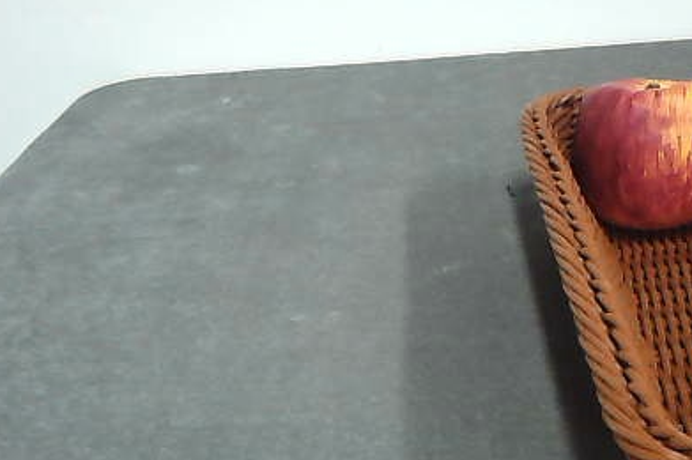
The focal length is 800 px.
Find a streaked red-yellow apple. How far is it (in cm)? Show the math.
Location: (652, 135)
Edges: (650, 78), (650, 229)
Size in pixels = 229 - 78 = 151 px
Physical size: about 6.8 cm
Depth = focal length * physical size / size in pixels = 800 * 6.8 / 151 = 36.0 cm
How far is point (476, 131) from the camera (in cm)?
55.4
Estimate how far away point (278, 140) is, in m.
0.569
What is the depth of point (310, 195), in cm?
48.8
